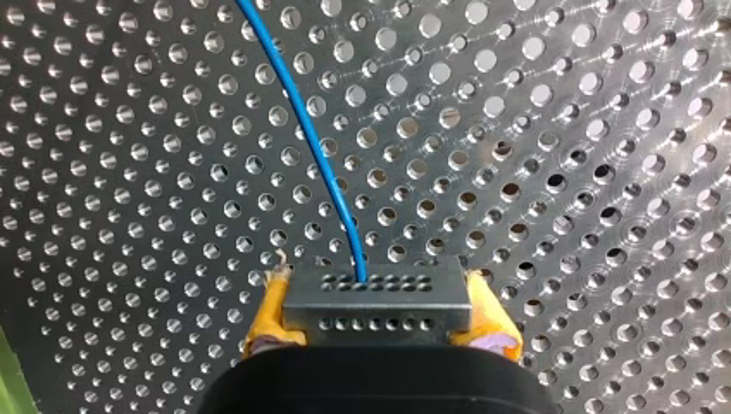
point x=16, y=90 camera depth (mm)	276
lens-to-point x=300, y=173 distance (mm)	259
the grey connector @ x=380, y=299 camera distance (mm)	112
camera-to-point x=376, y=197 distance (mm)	255
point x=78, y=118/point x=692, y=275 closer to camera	point x=692, y=275
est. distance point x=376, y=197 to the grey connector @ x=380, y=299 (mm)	146
